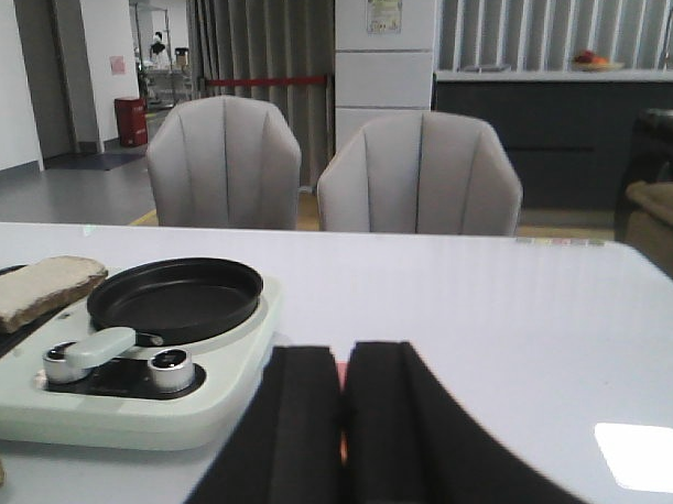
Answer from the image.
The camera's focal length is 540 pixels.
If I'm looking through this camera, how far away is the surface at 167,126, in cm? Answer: 172.9 cm
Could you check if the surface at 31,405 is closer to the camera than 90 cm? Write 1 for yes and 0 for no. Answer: 1
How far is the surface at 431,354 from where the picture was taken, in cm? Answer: 56.2 cm
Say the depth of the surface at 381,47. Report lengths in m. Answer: 3.092 m
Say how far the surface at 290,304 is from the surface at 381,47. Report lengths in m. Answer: 2.738 m
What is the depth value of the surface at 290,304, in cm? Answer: 66.9 cm
